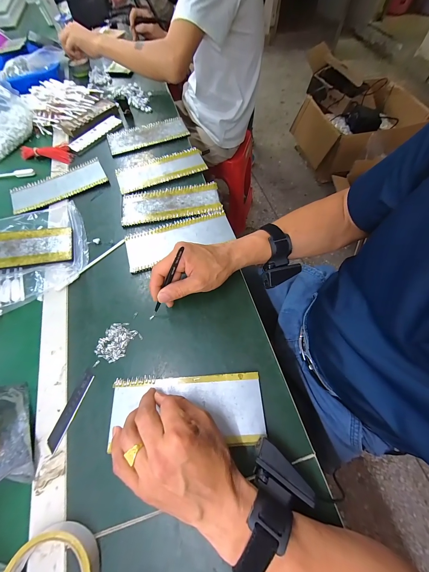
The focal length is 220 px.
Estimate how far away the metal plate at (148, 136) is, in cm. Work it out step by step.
Edges: (108, 145), (185, 125)
Real span ≈ 20.1 cm
Span in pixels = √((185 - 108)² + (145 - 125)²) = 80 px
Depth = focal length · real span / span in pixels = 220 · 20.1 / 80 = 55.3 cm
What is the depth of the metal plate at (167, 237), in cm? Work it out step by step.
Edges: (127, 256), (230, 225)
Real span ≈ 20.4 cm
Span in pixels = √((230 - 127)² + (256 - 225)²) = 108 px
Depth = focal length · real span / span in pixels = 220 · 20.4 / 108 = 41.6 cm
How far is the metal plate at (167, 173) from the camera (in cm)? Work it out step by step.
Edges: (117, 182), (202, 157)
Real span ≈ 20.1 cm
Span in pixels = √((202 - 117)² + (182 - 157)²) = 89 px
Depth = focal length · real span / span in pixels = 220 · 20.1 / 89 = 49.7 cm
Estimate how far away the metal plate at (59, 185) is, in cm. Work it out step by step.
Edges: (11, 204), (103, 169)
Real span ≈ 21.6 cm
Span in pixels = √((103 - 11)² + (204 - 169)²) = 98 px
Depth = focal length · real span / span in pixels = 220 · 21.6 / 98 = 48.5 cm
